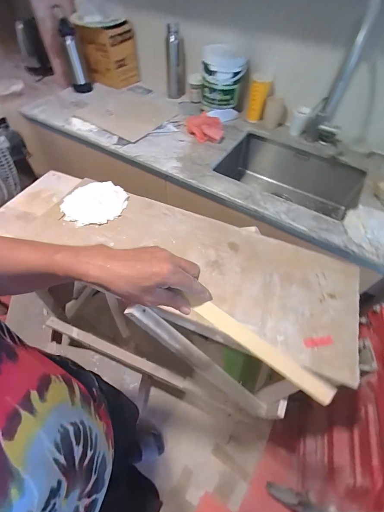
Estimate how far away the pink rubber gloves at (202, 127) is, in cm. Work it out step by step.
Endpoints: (185, 127), (222, 127)
Real span ≈ 14.7 cm
Span in pixels = 222 - 185 = 37 px
Focal length ≈ 240 px
Depth = focal length * real span / span in pixels = 240 * 14.7 / 37 = 95.4 cm
